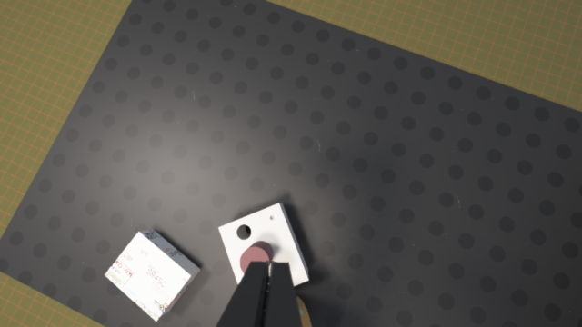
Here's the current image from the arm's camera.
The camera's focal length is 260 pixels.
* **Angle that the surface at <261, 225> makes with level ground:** 0 deg
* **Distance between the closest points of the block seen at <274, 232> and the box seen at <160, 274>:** 82 mm
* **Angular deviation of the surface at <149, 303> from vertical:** 90 deg
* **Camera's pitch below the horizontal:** 81 deg
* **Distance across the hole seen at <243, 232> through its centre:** 26 mm
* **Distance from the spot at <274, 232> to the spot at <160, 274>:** 221 mm
